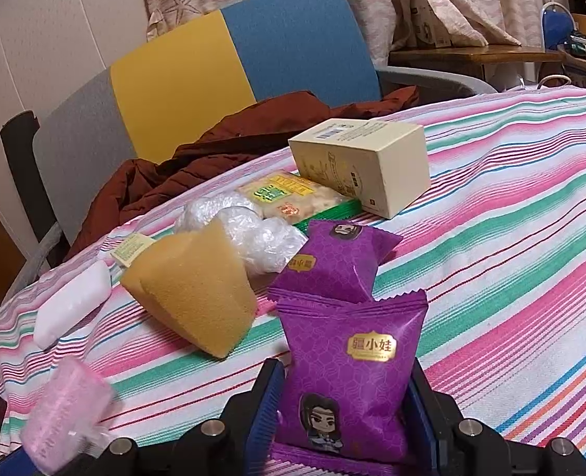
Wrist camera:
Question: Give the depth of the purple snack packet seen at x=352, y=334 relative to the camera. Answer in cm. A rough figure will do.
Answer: 10 centimeters

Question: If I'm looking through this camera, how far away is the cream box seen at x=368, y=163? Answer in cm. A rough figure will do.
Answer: 19 centimeters

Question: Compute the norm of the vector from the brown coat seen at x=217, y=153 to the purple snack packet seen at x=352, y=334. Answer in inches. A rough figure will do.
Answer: 19 inches

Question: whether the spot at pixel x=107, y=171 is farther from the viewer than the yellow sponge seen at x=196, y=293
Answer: yes

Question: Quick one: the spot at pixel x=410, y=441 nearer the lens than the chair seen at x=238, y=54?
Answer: yes

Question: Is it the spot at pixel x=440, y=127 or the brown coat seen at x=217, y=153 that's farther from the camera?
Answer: the brown coat seen at x=217, y=153

